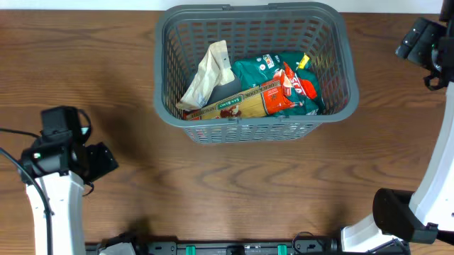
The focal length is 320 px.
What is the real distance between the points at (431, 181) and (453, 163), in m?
0.045
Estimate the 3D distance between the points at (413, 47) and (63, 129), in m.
0.583
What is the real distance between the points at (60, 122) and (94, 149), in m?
0.135
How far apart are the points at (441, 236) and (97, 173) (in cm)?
60.4
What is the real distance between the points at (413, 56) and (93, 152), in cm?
61.2
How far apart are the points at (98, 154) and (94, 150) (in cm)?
1.1
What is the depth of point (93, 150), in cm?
66.2
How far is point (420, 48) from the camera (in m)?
0.510
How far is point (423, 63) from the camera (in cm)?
51.2
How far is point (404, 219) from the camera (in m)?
0.427
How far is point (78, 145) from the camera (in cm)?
50.8
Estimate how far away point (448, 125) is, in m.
0.391
